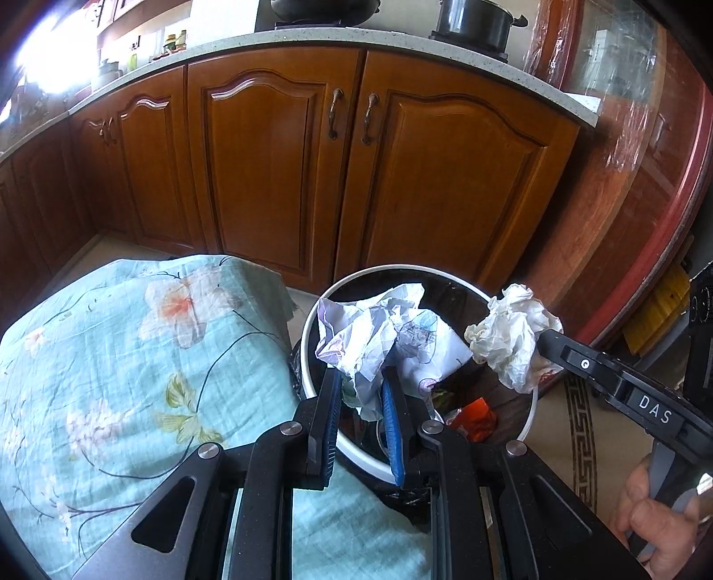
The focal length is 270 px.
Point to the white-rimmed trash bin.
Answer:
(311, 322)

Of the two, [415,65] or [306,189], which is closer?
[415,65]

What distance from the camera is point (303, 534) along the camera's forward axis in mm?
125

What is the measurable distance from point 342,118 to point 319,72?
0.116m

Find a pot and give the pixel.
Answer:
[472,19]

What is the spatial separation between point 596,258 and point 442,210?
35.0 cm

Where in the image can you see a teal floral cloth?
(111, 379)

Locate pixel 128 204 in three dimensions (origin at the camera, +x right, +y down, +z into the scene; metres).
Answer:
(-0.916, -0.389, 0.769)

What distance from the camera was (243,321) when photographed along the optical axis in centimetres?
23.1

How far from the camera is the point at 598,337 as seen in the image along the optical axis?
363mm

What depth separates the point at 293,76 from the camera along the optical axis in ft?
1.379

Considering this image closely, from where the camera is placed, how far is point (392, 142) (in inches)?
19.38

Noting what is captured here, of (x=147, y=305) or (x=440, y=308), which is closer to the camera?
(x=147, y=305)

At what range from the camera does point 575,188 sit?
460 mm

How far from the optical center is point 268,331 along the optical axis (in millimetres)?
245

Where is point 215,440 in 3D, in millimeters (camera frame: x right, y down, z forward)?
(-103, 98, 164)

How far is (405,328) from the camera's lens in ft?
0.418

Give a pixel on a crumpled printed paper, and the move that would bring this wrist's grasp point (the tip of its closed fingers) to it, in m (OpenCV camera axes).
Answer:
(379,333), offset (0.009, -0.022, -0.008)

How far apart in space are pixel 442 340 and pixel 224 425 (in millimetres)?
160

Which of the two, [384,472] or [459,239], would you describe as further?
[459,239]

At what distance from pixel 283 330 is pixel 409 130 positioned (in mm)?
438
